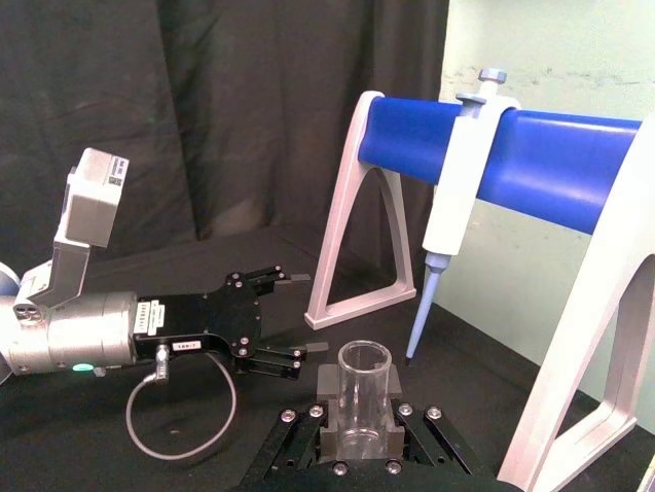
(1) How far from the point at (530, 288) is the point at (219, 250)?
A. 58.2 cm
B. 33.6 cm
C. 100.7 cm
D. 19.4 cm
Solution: A
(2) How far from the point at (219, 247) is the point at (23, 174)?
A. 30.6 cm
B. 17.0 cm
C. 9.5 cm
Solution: A
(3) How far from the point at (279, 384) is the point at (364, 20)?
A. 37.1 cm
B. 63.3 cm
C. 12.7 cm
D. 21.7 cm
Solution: B
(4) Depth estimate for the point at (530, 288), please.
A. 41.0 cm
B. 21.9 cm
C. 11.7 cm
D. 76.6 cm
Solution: D
